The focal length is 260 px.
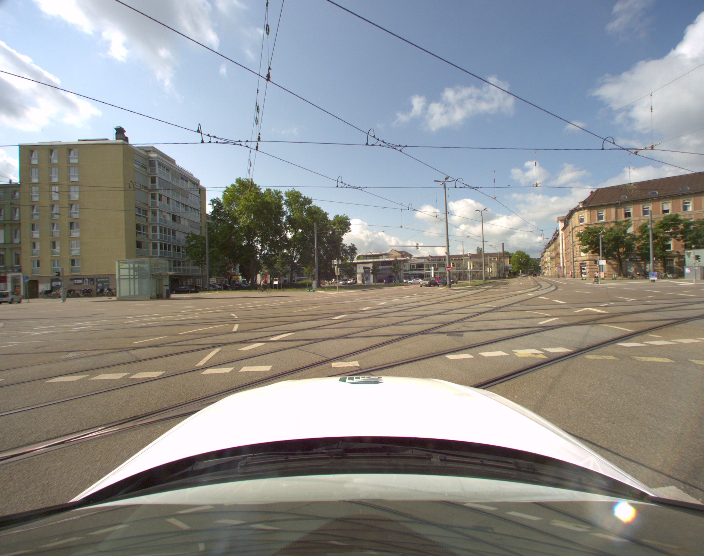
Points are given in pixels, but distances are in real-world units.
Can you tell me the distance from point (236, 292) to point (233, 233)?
17.5m

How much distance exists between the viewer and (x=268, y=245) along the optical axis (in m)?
55.2

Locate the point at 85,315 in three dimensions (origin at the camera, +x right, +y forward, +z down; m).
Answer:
(-16.50, 16.02, 2.35)

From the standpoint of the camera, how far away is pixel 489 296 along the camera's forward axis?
60.9 ft

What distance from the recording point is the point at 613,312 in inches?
378

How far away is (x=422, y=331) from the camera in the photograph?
748cm

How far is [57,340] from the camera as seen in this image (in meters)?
8.29

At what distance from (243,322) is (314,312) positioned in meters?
3.59

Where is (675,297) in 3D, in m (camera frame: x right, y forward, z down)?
(16.92, 13.98, 1.09)

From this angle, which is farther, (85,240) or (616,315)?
(85,240)

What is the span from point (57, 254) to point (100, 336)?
48.7 m

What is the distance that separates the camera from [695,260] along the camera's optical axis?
36.5 meters

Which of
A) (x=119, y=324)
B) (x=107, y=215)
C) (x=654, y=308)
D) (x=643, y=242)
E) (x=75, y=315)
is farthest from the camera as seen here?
(x=643, y=242)

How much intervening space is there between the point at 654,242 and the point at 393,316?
202ft

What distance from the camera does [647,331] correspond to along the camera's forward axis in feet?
21.1

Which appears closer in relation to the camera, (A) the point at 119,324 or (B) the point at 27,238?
(A) the point at 119,324

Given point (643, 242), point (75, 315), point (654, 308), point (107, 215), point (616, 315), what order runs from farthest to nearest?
point (643, 242) > point (107, 215) > point (75, 315) > point (654, 308) > point (616, 315)

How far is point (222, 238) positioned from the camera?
147 feet

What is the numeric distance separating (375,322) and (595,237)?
66004mm

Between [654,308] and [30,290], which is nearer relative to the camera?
[654,308]

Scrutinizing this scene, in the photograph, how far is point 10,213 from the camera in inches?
1584

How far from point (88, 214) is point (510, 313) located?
183 ft

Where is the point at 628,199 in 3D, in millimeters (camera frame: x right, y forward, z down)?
(54871, 53272, -15278)
